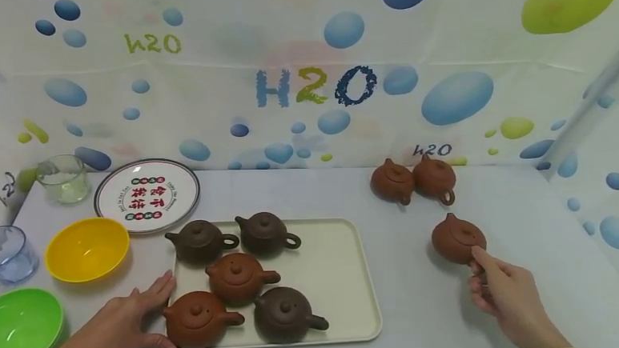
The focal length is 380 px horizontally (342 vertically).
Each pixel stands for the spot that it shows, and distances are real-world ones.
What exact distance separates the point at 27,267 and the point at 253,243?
32.9cm

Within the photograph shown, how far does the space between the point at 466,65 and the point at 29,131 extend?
0.744m

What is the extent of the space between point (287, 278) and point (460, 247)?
0.270 m

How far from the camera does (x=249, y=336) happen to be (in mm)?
542

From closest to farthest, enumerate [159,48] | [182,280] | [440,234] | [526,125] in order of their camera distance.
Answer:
[159,48], [182,280], [440,234], [526,125]

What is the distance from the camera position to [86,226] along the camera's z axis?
56.5 centimetres

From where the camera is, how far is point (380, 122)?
70.1 cm

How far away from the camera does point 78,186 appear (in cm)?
62.7

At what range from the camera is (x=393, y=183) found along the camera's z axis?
2.332 ft

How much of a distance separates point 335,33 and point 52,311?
564 mm

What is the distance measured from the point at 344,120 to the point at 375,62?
0.431 ft

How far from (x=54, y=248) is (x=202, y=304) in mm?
242

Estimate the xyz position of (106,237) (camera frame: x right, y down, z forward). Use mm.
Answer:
(-301, 106, 558)

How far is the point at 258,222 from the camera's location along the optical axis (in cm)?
59.0

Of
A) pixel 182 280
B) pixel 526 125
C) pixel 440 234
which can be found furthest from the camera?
pixel 526 125

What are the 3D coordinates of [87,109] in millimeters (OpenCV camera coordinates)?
(-356, -115, 583)

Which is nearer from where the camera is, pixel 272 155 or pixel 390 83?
pixel 390 83

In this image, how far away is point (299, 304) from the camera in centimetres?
53.4

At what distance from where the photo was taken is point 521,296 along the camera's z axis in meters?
0.538

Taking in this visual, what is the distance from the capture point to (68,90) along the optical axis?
0.544m

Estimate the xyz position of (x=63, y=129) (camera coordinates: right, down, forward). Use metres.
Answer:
(-0.417, -0.082, 0.615)

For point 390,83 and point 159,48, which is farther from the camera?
point 390,83

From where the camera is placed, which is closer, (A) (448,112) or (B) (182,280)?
(B) (182,280)
